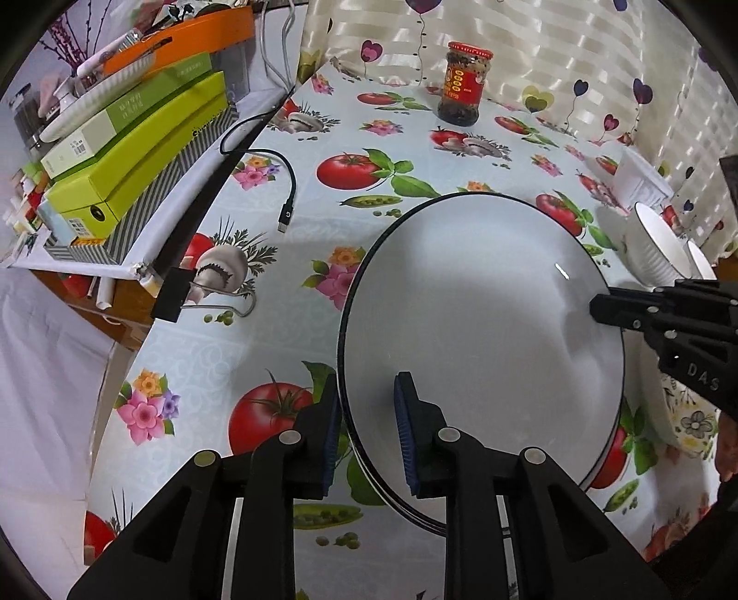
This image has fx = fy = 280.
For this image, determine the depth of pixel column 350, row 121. Roughly 337 millimeters
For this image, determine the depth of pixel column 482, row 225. Roughly 149 millimeters
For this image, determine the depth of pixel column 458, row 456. Roughly 68 millimeters
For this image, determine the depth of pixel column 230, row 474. Roughly 63 millimeters
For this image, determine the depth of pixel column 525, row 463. Roughly 62 millimeters
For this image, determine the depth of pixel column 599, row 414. Roughly 119 millimeters
